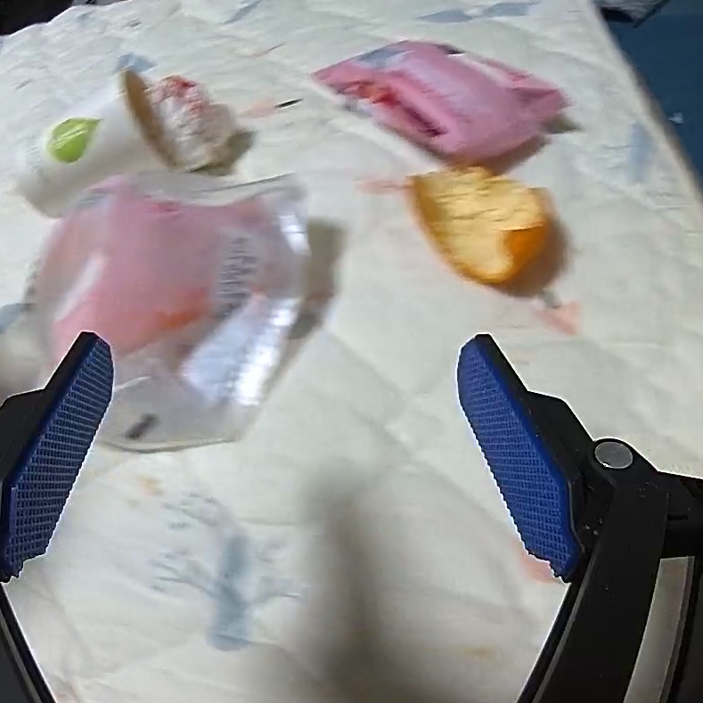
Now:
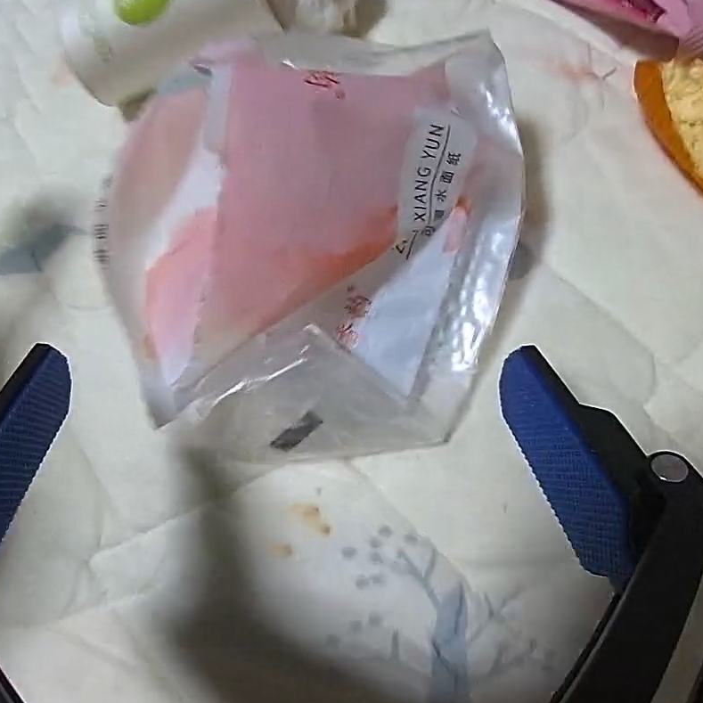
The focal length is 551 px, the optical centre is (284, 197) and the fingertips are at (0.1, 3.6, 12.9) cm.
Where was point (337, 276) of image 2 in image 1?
[160, 328]
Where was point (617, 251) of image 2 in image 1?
[381, 316]
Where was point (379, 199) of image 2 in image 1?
[196, 284]
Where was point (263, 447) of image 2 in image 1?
[120, 436]
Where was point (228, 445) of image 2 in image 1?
[100, 433]
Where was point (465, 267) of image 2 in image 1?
[258, 330]
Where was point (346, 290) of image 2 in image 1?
[177, 340]
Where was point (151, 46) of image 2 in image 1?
[75, 177]
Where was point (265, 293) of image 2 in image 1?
[123, 338]
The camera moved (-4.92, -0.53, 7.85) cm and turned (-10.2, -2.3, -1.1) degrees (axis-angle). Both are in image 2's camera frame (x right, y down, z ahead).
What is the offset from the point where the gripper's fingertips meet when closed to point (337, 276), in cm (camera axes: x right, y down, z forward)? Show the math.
Match in image 1: (160, 328)
Lens distortion: small
Without the rotation = (160, 328) rotated by (10.2, 2.3, 1.1) degrees = (184, 225)
Shift in x = 184 - 337 = -153 px
Pixels from centre = 184 - 284 = -100 px
Depth = (focal length · move right - pixels from centre · move ahead) / shift = (551 · (-4.92) - (-100) · 7.85) / (-153) = (-2710.92 - (-785)) / (-153) = -1925.92 / (-153) = 12.6 cm
Right of the camera = (x - centre x) · depth / focal length = (337 - 284) · 12.6 / 551 = 1.2 cm
Down from the camera = (y - centre y) · depth / focal length = (276 - 197) · 12.6 / 551 = 1.8 cm
Offset = (right, down, depth) - fingertips = (1.2, 1.8, 12.6) - (0.1, 3.6, 12.9) = (1.1, -1.8, -0.3) cm
Would the fingertips close on that exact spot? no
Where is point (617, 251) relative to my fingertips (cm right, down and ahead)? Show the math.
Match in image 1: (381, 316)
Lens distortion: too large to triangulate
Depth by eye ≈ 13.6 cm
Right of the camera ≈ 9.5 cm
Down from the camera ≈ 1.6 cm
Offset = (right, down, depth) - fingertips = (9.5, 1.6, 13.6) - (0.1, 3.6, 12.9) = (9.4, -2.0, 0.7) cm
Would the fingertips close on that exact spot? no
